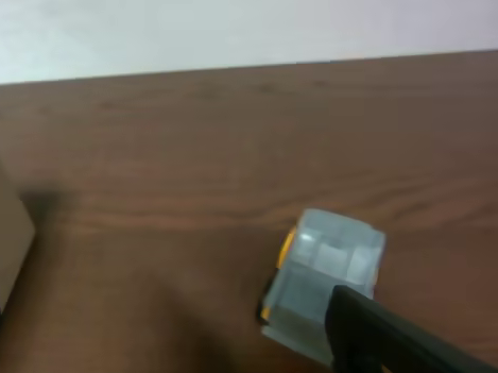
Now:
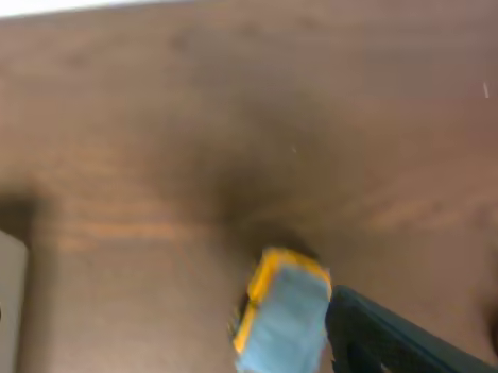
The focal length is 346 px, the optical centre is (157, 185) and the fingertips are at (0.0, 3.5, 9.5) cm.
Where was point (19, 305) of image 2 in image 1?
[14, 276]
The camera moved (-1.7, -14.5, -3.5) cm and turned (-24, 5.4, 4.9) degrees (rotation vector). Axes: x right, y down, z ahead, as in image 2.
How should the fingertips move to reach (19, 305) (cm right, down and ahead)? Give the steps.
Match in image 1: (14, 276)
Lens distortion: small
Without the rotation = (14, 276) rotated by (24, -5.4, -4.9) degrees = (-19, 143)
Parallax in y = 143 - 305 = -162 px
Pixels from centre = 143 - 185 = -42 px
Depth = (focal length * move down - pixels from centre * move ahead) / parallax = (346 * (-14.5) - (-42) * (-3.5)) / (-162) = (-5017 - 147) / (-162) = -5164 / (-162) = 31.9 cm
Right of the camera = (x - centre x) * depth / focal length = (19 - 157) * 31.9 / 346 = -12.7 cm
Down from the camera = (y - centre y) * depth / focal length = (305 - 185) * 31.9 / 346 = 11.1 cm
From the fingertips = (right, down, depth) - fingertips = (-12.7, 11.1, 31.9) - (0.0, 3.5, 9.5) = (-12.7, 7.6, 22.4) cm
Is that point where the fingertips would close? no
